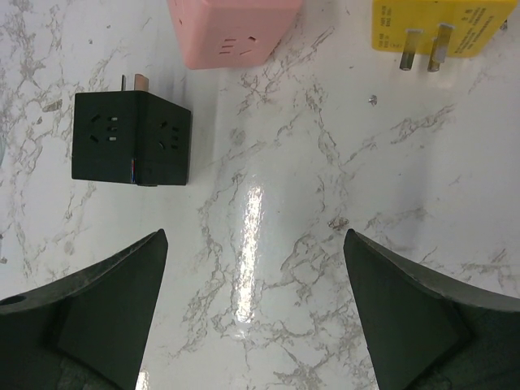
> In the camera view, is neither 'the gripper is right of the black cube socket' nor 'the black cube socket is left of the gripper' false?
yes
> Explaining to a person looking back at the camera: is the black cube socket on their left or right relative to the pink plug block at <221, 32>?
right
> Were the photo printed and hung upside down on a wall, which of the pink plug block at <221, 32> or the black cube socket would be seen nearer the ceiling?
the black cube socket
